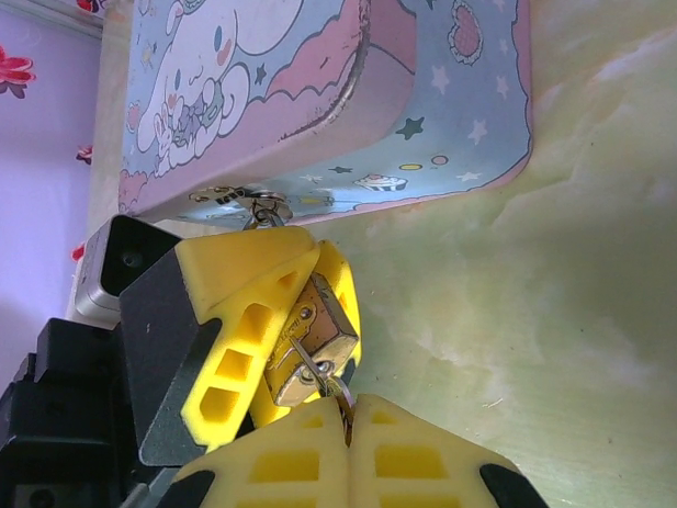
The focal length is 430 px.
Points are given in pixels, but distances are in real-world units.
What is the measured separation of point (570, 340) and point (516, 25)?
93mm

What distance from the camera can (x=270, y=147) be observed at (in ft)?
0.347

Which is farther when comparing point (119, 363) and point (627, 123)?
point (119, 363)

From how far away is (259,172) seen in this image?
4.86 inches

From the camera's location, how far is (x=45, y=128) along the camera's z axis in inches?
27.48

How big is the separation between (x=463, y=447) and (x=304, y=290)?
6.3cm

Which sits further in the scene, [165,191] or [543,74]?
[165,191]

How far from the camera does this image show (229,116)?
0.404 feet

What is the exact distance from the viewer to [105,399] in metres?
0.133

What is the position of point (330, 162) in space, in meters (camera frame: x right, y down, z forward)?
(-0.002, -0.025, 0.115)

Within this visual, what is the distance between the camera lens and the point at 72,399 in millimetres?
126

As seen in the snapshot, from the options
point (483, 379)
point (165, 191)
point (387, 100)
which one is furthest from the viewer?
point (165, 191)

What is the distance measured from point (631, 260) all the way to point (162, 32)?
0.622 feet

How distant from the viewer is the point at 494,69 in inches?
4.49

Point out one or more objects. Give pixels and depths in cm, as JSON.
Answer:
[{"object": "brass padlock", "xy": [314, 335], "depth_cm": 11.2}, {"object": "small silvery key", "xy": [338, 386], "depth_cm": 9.8}]

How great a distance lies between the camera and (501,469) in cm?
6.3

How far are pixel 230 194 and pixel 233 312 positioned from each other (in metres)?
0.051

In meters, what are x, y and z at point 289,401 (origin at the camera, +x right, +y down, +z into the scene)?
(-0.014, 0.040, 0.117)
